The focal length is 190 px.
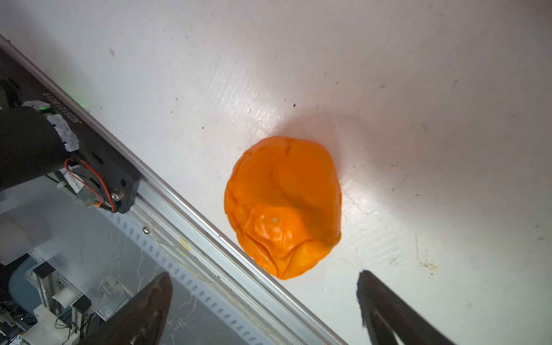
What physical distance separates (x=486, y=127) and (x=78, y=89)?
30.0 centimetres

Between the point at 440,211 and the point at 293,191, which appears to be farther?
the point at 440,211

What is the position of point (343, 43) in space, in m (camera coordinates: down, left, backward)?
(-0.061, -0.039, -0.097)

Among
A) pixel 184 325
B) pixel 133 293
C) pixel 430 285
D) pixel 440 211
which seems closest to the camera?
pixel 440 211

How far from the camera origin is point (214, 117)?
14.1cm

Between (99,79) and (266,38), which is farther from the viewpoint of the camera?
(99,79)

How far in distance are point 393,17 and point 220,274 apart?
248 millimetres

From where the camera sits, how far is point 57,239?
37.1cm

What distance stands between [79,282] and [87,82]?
47.4cm

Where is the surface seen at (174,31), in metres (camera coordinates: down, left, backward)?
(-0.085, 0.059, -0.125)

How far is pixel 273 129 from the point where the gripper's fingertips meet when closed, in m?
0.084

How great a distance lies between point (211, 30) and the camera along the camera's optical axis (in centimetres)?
11.7

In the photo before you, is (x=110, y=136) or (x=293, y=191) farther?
(x=110, y=136)

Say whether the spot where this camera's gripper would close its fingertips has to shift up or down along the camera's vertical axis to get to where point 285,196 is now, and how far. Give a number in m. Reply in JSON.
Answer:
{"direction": "up", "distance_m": 0.040}

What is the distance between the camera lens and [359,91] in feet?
0.339

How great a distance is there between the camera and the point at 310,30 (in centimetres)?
10.0

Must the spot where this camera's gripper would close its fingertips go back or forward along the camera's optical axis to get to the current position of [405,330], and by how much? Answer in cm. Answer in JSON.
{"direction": "back", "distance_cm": 3.3}

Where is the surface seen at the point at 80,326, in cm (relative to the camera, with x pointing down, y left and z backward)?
(38.6, 49.7, -51.5)

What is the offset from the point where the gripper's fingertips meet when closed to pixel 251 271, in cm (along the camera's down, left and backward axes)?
(4.5, 1.6, -10.4)

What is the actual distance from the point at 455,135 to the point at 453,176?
0.022 meters

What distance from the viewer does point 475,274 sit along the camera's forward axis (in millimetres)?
121

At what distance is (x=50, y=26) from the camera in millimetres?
161

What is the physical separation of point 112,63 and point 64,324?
0.817 metres

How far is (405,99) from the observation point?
0.321 ft

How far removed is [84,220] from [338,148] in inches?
14.69

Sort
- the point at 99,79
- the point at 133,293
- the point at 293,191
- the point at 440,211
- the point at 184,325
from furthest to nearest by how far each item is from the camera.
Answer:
the point at 133,293 → the point at 184,325 → the point at 99,79 → the point at 440,211 → the point at 293,191

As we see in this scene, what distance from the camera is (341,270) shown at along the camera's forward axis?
0.519 ft
